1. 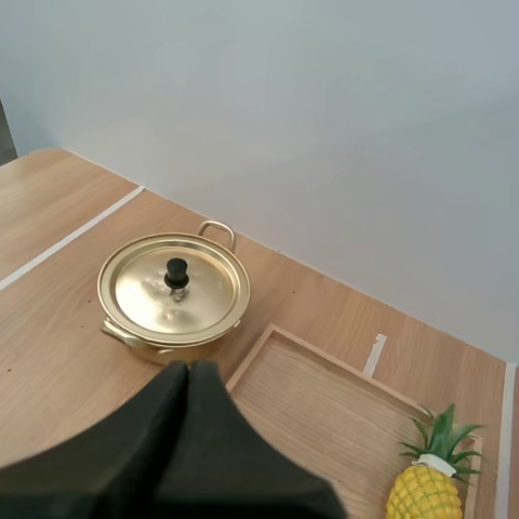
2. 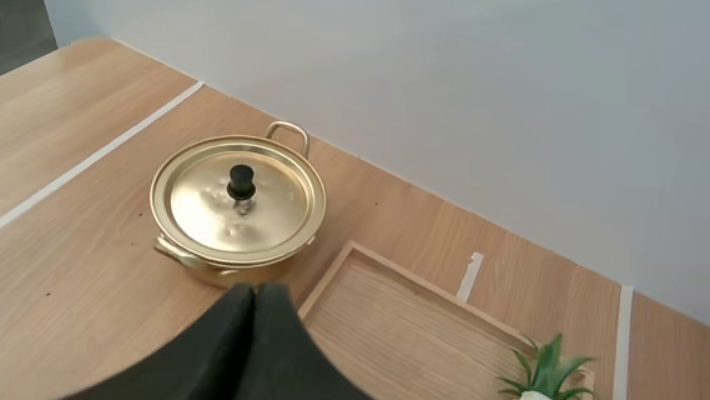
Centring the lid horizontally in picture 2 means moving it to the right.
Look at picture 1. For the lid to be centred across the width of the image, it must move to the right.
